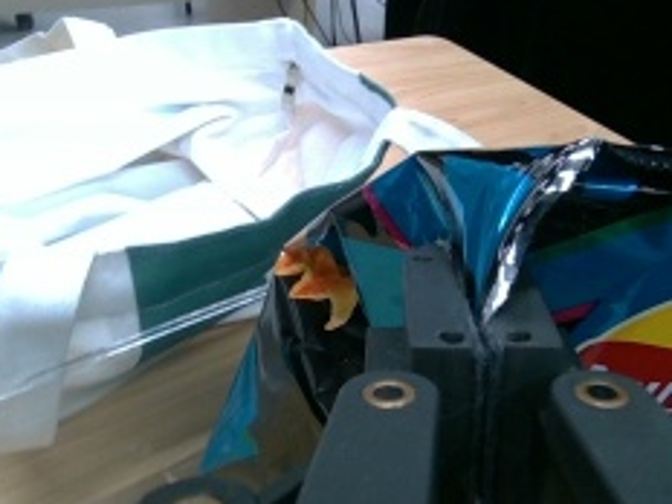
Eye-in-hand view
What distance is there between the spot at pixel (635, 247) and the chip bag seen at (650, 273) in centimetres? Just the number.
0.7
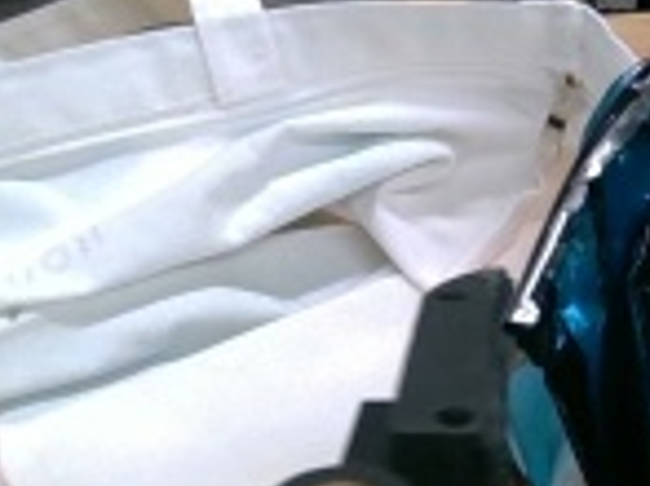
What distance is there between the spot at pixel (311, 315) and the spot at pixel (466, 64) in centimetres? Just the number.
10.4
